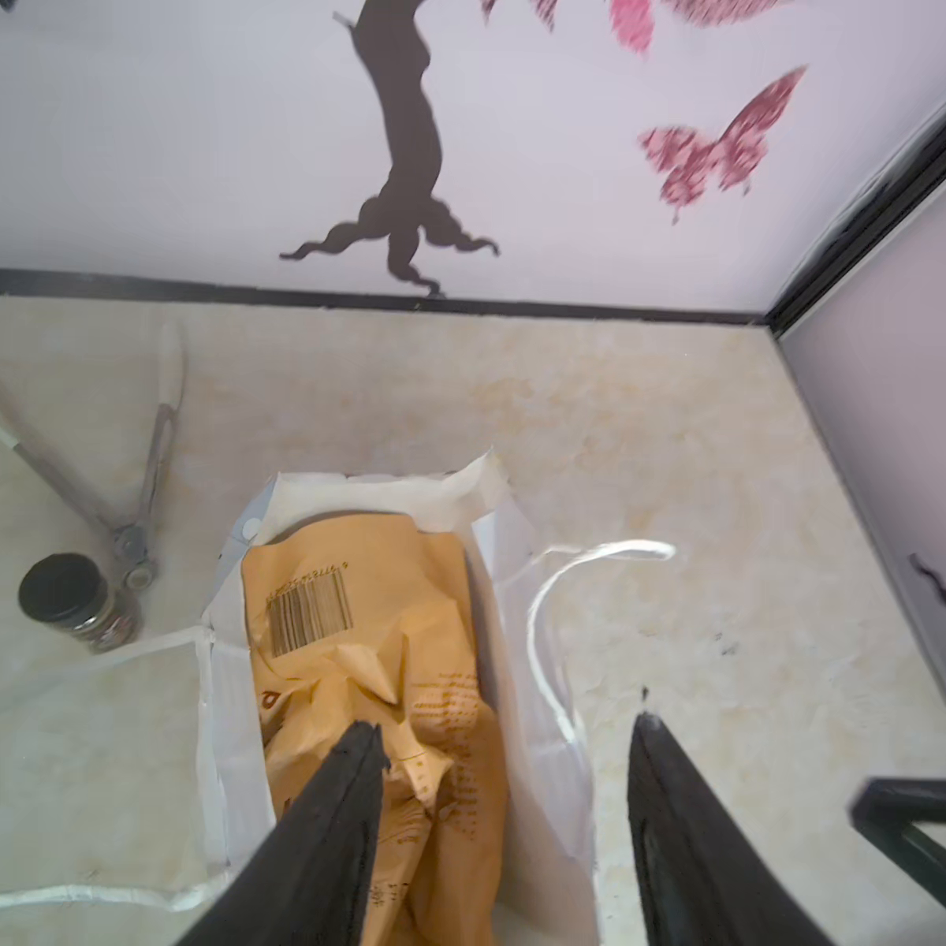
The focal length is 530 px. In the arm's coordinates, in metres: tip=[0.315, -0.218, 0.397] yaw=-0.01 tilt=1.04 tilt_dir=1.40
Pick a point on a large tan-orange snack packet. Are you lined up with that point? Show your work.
Large tan-orange snack packet: at (358, 593)
Spot straight below the gripper: (365, 789)
Gap right in the picture ≈ -0.026 m
Gap up in the picture ≈ 0.081 m
Picture right, in the arm's axes = (cos(yaw), sin(yaw)) = (cos(-0.01), sin(-0.01)) = (1.000, -0.010)
Picture up, in the arm's axes = (-sin(yaw), cos(yaw)) = (0.010, 1.000)
Move = gap right * picture right + gap up * picture up = -0.026 * (1.000, -0.010) + 0.081 * (0.010, 1.000) = (-0.025, 0.081) m
Target = tip + move = (0.315, -0.218) + (-0.025, 0.081) = (0.290, -0.137) m
Length of the move = sqrt((-0.025)^2 + 0.081^2) = 0.085 m
Lined up (within 0.02 m)? 0.085 >= 0.02, so no
